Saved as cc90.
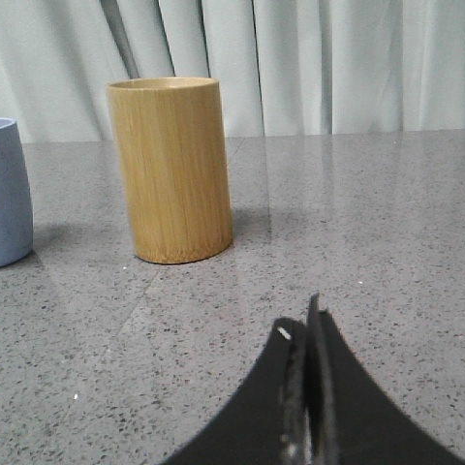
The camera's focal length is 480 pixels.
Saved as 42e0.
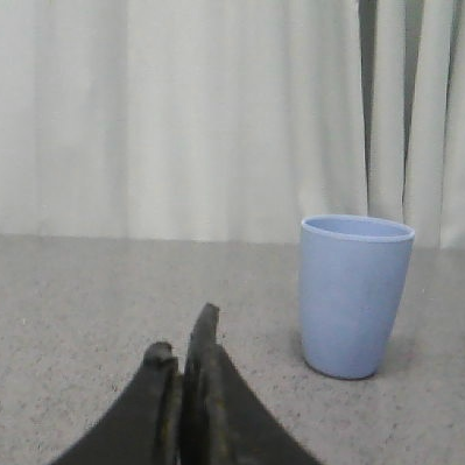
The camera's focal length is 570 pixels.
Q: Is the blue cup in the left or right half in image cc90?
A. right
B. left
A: B
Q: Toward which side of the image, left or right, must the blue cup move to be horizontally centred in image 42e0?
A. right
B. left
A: B
